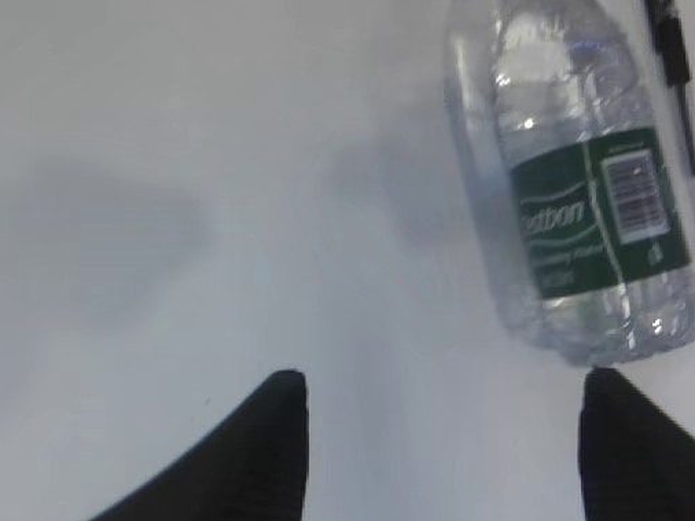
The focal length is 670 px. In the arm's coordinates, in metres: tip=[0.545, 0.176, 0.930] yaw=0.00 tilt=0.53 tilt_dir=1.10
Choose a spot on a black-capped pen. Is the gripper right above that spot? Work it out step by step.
Black-capped pen: at (662, 14)
Spot straight below the gripper: (341, 356)
Offset right in the picture ~ 0.146 m
Offset up in the picture ~ 0.155 m
Picture right, in the arm's axes = (cos(yaw), sin(yaw)) = (cos(0.00), sin(0.00)) = (1.000, 0.000)
Picture up, in the arm's axes = (-sin(yaw), cos(yaw)) = (0.000, 1.000)
Move = offset right * picture right + offset up * picture up = 0.146 * (1.000, 0.000) + 0.155 * (0.000, 1.000) = (0.146, 0.155) m
Goal = tip + move = (0.545, 0.176) + (0.146, 0.155) = (0.691, 0.331) m
Length of the move = sqrt(0.146**2 + 0.155**2) = 0.213 m
Lined up (within 0.02 m)? 0.213 >= 0.02, so no
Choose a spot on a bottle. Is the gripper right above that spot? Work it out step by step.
Bottle: at (617, 300)
Spot straight below the gripper: (341, 356)
Offset right in the picture ~ 0.093 m
Offset up in the picture ~ 0.022 m
Picture right, in the arm's axes = (cos(yaw), sin(yaw)) = (cos(0.00), sin(0.00)) = (1.000, 0.000)
Picture up, in the arm's axes = (-sin(yaw), cos(yaw)) = (0.000, 1.000)
Move = offset right * picture right + offset up * picture up = 0.093 * (1.000, 0.000) + 0.022 * (0.000, 1.000) = (0.093, 0.022) m
Goal = tip + move = (0.545, 0.176) + (0.093, 0.022) = (0.638, 0.198) m
Length of the move = sqrt(0.093**2 + 0.022**2) = 0.096 m
Lined up (within 0.02 m)? 0.096 >= 0.02, so no
